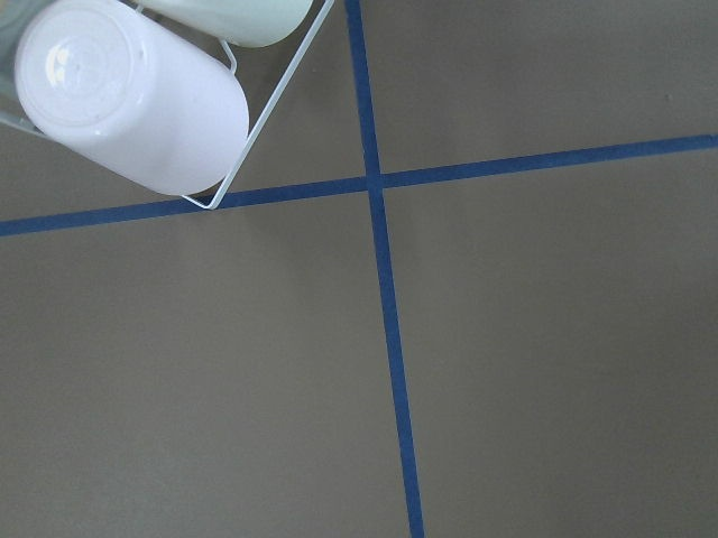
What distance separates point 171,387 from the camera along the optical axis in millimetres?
364

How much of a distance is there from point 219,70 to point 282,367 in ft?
0.655

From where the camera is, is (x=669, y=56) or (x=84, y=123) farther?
(x=669, y=56)

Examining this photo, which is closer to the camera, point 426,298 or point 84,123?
point 84,123

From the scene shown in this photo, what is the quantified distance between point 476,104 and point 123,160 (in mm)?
233

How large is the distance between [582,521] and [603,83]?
0.308 metres

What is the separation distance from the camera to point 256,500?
37.0 cm

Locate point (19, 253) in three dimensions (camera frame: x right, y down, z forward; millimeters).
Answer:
(-233, -12, 356)

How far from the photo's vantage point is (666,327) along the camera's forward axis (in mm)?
365

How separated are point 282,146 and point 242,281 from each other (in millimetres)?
96

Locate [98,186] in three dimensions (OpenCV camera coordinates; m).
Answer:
(-0.177, -0.058, 0.354)

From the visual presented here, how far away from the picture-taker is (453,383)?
366mm

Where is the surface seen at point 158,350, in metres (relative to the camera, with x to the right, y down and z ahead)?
(-0.139, 0.054, 0.362)

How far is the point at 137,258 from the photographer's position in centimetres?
35.8

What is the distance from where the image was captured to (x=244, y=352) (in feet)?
1.190

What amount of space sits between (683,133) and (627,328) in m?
0.139

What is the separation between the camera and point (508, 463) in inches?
14.58

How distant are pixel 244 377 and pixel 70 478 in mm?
143

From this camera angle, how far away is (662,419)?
1.213ft

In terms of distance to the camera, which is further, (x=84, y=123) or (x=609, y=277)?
(x=609, y=277)

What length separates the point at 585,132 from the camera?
35.5 centimetres
